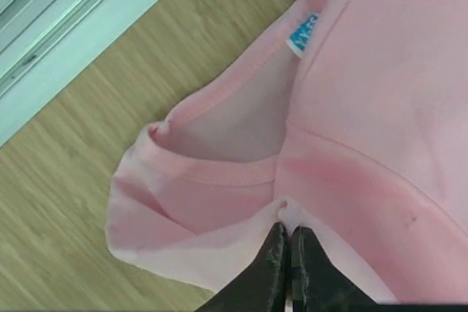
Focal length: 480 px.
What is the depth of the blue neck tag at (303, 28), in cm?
25.1
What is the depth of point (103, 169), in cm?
27.5
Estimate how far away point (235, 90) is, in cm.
26.5
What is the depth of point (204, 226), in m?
0.272
